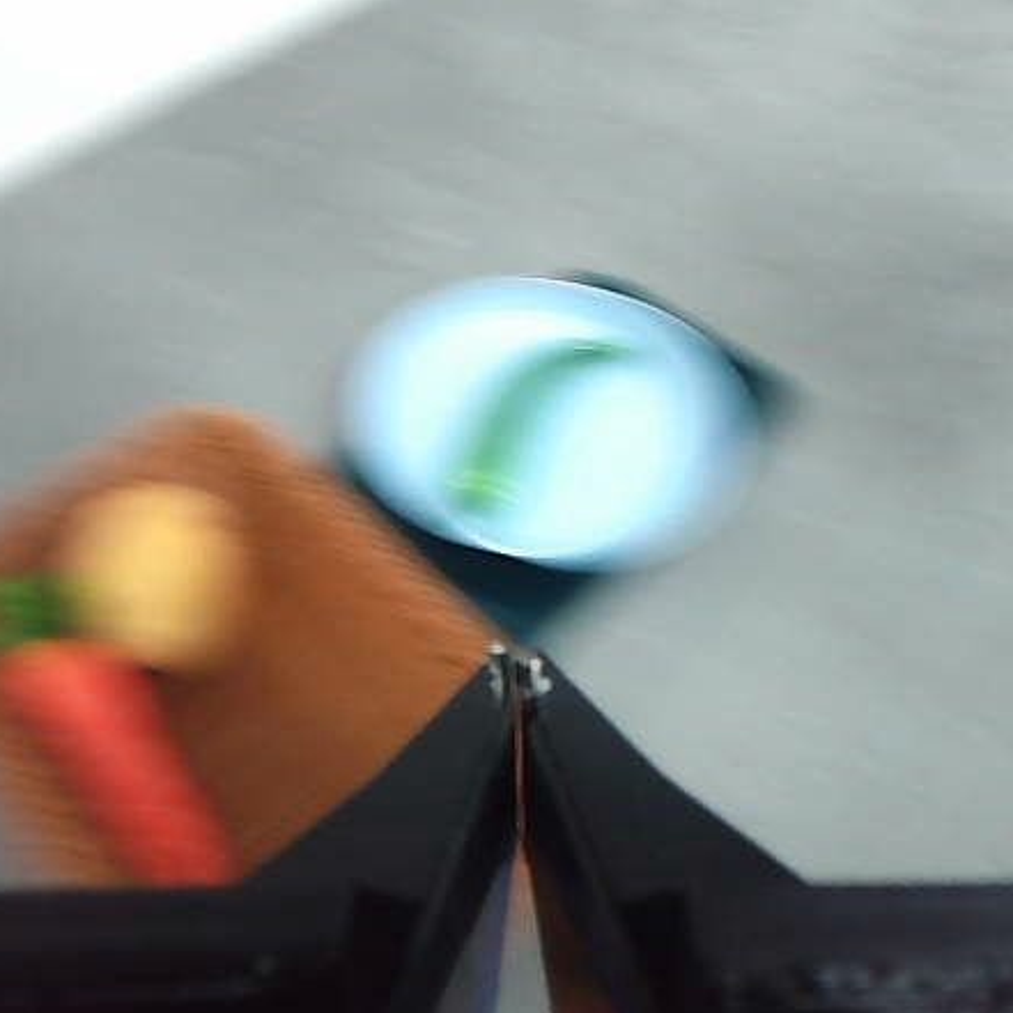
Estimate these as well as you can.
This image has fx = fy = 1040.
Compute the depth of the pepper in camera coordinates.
61.1 centimetres
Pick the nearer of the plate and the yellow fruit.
the yellow fruit
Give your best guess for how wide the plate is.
24.5 centimetres
